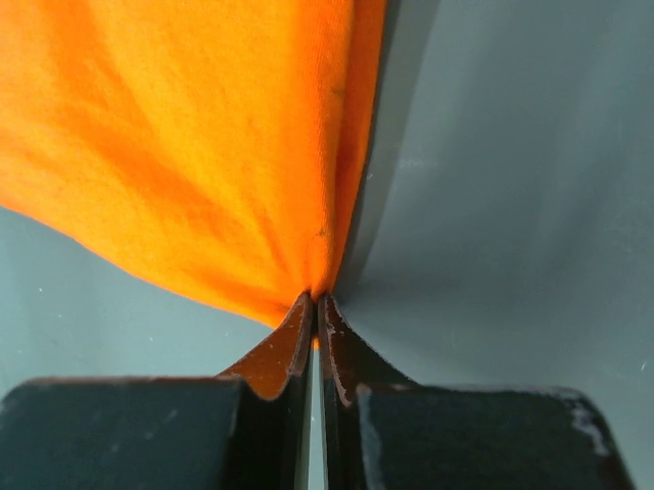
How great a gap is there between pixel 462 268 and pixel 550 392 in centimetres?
9.1

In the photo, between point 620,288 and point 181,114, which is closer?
point 620,288

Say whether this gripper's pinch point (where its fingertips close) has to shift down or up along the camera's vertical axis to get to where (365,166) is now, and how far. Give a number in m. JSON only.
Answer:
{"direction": "up", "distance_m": 0.046}

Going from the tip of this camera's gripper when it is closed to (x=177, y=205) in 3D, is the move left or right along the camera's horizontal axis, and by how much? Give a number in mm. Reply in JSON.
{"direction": "left", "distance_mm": 54}

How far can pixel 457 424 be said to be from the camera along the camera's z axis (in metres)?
0.032

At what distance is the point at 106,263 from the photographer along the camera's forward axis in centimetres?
21.0

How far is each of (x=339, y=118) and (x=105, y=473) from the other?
0.103 m

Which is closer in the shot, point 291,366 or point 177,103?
point 291,366

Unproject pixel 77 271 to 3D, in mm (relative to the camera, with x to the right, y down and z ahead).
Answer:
(-143, 13, 227)

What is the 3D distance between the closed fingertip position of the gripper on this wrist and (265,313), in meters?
0.022

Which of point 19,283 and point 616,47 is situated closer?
point 616,47

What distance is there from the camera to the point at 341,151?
0.393ft

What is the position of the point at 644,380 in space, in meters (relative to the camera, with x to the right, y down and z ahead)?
(0.088, 0.036, 0.109)

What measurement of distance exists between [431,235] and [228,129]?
0.074 metres

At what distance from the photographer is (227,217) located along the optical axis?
5.75 inches

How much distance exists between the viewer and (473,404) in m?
0.033

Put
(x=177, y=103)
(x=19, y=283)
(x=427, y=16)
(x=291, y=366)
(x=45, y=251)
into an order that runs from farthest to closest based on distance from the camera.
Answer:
1. (x=19, y=283)
2. (x=45, y=251)
3. (x=177, y=103)
4. (x=427, y=16)
5. (x=291, y=366)

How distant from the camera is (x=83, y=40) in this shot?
0.473 ft

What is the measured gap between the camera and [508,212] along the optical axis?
0.110m

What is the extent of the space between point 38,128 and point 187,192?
0.259 ft

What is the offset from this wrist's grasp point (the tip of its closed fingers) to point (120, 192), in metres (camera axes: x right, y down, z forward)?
(-0.081, -0.043, 0.014)

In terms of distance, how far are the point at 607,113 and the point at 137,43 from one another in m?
0.141

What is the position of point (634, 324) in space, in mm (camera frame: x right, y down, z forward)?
(82, 20, 105)

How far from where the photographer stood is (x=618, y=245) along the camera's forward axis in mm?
101

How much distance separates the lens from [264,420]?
0.133 feet

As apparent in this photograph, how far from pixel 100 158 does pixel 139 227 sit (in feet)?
0.103

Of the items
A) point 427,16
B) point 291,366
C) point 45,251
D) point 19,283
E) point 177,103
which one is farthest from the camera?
point 19,283
